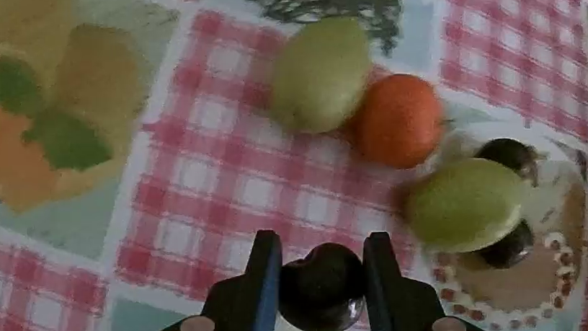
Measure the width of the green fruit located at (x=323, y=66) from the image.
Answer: 3.7cm.
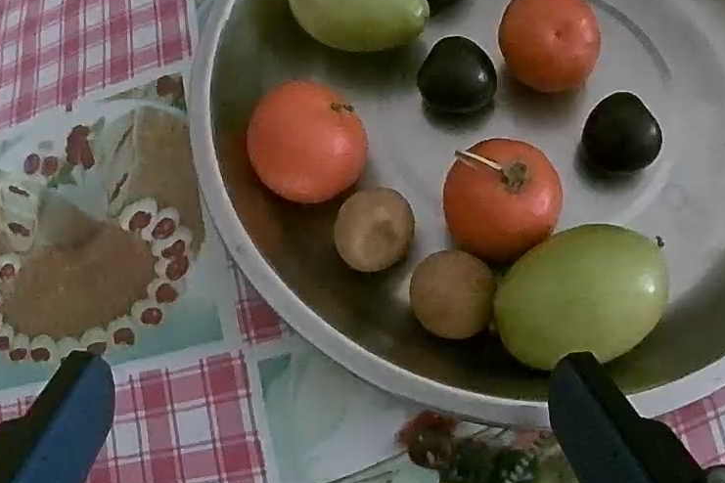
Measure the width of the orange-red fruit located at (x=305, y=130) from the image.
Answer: 3.7cm.
